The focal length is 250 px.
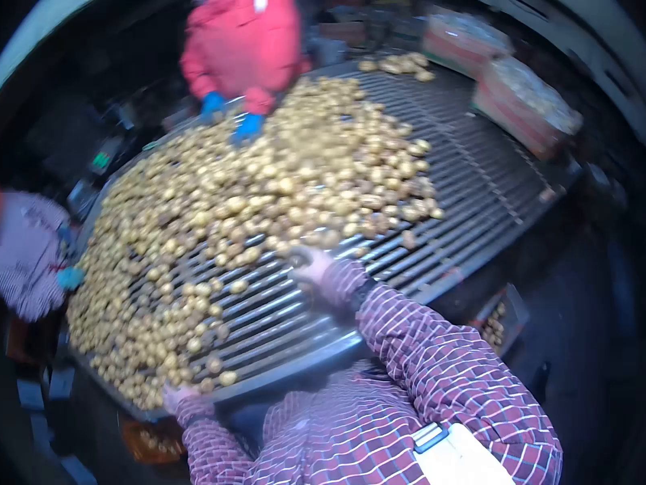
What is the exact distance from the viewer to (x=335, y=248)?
0.614 metres

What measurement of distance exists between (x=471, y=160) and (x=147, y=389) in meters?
1.268

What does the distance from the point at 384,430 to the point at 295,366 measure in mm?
361

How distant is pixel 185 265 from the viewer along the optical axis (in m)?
0.659

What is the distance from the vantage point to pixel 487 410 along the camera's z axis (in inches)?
5.31

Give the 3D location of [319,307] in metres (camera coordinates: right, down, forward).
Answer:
(-0.009, 0.155, 0.579)

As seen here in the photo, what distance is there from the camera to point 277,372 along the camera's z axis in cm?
49.5

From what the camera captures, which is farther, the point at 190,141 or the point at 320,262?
the point at 190,141

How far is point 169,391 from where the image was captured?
444 mm

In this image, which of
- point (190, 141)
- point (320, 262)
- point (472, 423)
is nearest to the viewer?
point (472, 423)

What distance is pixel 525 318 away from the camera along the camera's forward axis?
2.590 feet

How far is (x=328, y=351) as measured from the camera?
19.62 inches

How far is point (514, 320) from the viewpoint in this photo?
0.792 m

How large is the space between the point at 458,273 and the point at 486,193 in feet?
1.151

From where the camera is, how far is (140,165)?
2.521 ft

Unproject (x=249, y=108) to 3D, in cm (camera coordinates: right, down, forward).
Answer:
(-28.1, -51.1, 82.0)

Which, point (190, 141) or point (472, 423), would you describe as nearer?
point (472, 423)

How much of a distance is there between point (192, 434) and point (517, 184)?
4.007 ft

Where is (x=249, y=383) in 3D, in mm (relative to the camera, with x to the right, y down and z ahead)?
(-168, 320, 483)

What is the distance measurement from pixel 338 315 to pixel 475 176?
0.641m

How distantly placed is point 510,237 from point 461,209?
0.191m

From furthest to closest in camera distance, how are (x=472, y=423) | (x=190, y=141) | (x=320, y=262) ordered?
(x=190, y=141)
(x=320, y=262)
(x=472, y=423)
